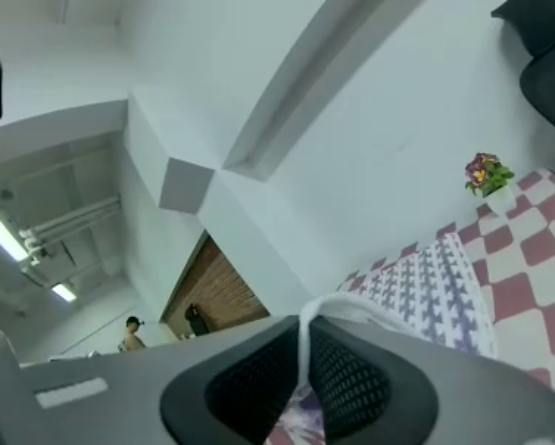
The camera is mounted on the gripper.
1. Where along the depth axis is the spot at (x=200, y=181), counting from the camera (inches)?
Around 41.3 in.
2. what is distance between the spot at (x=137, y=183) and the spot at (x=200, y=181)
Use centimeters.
144.2 cm or so.
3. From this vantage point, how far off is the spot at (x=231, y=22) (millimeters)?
Maybe 629 mm.
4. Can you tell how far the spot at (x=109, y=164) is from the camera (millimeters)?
2634 mm from the camera.
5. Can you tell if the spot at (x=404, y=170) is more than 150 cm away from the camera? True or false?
false
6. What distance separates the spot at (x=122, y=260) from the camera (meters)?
Roughly 4.323 m.
